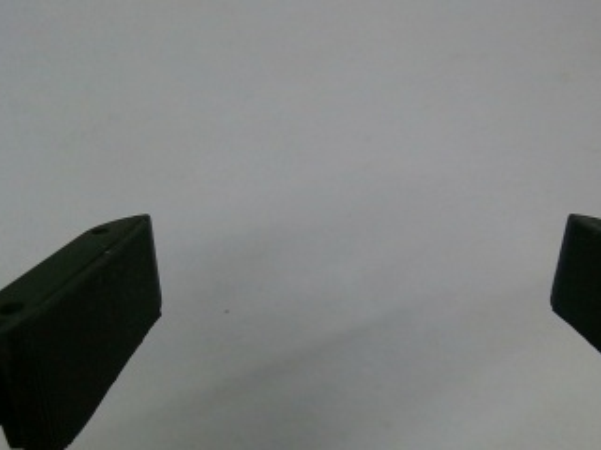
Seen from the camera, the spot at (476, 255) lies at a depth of 19 cm.
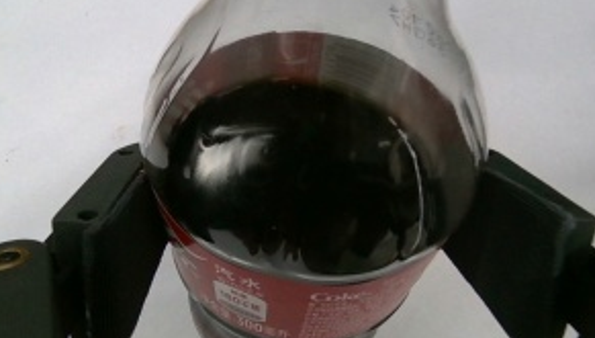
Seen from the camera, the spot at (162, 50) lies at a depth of 29 cm.
